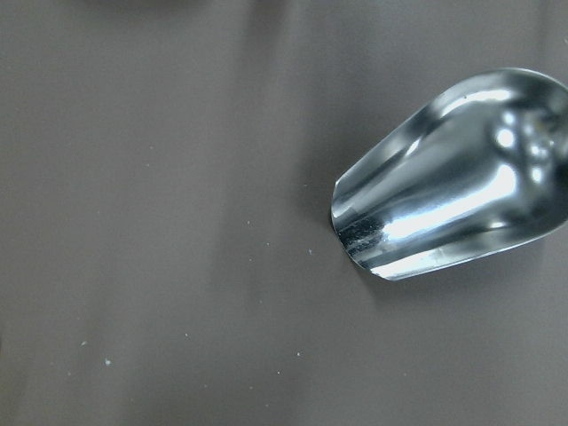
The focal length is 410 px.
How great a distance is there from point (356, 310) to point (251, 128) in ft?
0.447

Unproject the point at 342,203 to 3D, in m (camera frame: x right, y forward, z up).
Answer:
(0.036, 0.260, 0.005)

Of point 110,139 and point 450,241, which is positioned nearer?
point 450,241

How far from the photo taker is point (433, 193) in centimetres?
24.9

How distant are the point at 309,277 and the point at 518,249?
0.132 m

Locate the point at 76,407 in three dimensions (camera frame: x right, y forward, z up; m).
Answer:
(-0.128, 0.252, -0.121)

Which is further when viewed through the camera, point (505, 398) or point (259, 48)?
point (259, 48)

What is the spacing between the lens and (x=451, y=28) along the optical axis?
11.07 inches

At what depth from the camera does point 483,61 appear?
0.277 metres

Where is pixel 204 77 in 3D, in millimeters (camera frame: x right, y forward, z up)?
(-55, 281, 92)

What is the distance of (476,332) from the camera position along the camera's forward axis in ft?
0.822

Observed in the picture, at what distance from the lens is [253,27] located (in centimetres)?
28.6

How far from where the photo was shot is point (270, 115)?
27.6 cm

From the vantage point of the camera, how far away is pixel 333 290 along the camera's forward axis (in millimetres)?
257

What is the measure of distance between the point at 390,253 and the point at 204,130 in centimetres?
14.5

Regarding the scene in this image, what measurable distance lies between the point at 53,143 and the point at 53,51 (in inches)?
2.68

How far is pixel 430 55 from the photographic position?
279mm

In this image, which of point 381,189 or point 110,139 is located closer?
point 381,189

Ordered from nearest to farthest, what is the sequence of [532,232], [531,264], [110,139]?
[532,232] → [531,264] → [110,139]

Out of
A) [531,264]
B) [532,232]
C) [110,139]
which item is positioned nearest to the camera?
[532,232]

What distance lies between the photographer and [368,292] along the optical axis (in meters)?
0.256

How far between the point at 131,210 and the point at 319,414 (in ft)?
0.569

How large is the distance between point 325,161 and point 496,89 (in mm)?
108
